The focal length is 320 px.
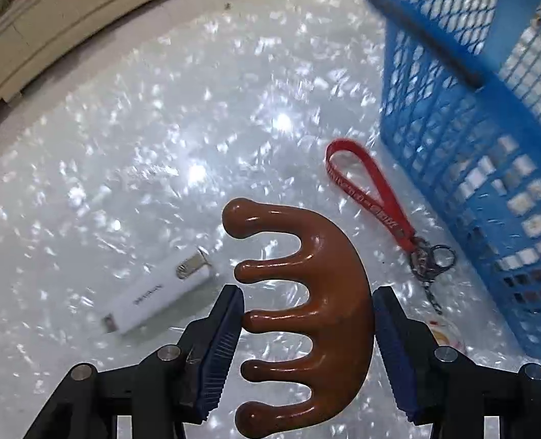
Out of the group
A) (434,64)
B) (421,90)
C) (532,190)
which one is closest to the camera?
(532,190)

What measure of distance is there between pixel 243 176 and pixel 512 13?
24.8 cm

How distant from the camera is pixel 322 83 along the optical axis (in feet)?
0.814

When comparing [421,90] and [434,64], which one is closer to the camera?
[434,64]

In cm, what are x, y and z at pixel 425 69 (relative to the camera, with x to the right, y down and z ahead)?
(6.8, -6.9, 11.8)

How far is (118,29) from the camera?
1100 mm

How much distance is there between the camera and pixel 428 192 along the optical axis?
0.621ft

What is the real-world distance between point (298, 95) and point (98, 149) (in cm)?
19.0

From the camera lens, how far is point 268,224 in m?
0.120

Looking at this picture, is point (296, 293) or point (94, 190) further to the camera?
point (94, 190)

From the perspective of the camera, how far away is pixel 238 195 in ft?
0.726

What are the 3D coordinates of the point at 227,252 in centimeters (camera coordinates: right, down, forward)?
(-2.9, 2.2, 20.8)

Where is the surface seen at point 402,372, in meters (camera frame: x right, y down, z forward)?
(0.036, 0.044, 0.076)

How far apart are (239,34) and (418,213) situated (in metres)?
0.250

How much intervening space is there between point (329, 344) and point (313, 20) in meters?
0.315

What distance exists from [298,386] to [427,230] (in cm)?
13.3

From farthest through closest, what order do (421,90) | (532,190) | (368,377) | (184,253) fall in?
(184,253)
(368,377)
(421,90)
(532,190)

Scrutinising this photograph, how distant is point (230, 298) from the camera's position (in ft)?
0.352

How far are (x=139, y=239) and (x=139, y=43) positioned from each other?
116.6 centimetres

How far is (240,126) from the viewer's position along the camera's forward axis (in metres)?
0.243

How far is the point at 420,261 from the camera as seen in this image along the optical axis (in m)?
0.184

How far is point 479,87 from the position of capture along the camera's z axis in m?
0.083
